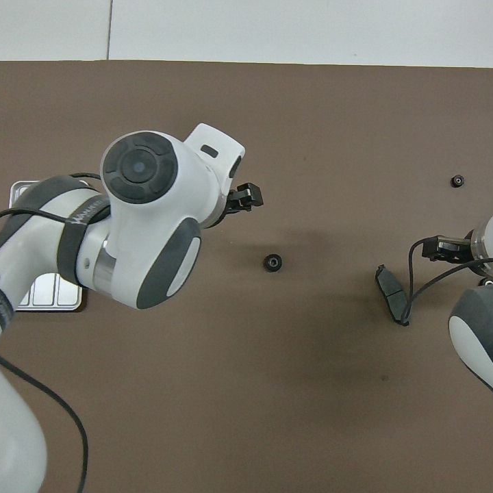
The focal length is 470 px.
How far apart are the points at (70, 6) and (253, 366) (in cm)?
80.3
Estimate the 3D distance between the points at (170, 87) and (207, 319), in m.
0.459
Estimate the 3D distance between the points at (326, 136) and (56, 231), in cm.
57.0
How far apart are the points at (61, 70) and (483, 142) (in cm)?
83.7
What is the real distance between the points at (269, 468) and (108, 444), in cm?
28.5
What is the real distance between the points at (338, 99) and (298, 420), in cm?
61.2
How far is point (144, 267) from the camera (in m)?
0.456
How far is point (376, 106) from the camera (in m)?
0.922
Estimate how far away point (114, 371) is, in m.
0.836
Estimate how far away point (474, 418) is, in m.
0.846
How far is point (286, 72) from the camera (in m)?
0.927
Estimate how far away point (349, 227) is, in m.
0.886
